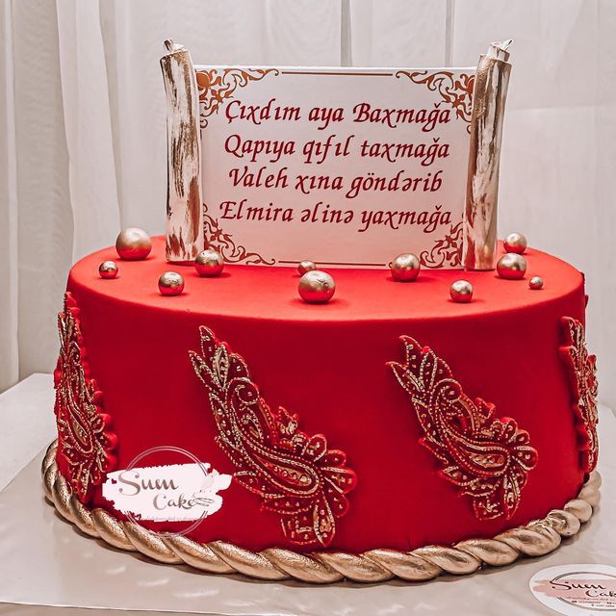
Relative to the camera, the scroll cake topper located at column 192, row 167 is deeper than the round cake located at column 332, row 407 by 11.5 cm.
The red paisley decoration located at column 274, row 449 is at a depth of 75.7 cm.
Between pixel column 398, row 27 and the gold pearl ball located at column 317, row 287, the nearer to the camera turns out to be the gold pearl ball located at column 317, row 287.
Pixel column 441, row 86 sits 85.7 cm from the camera.
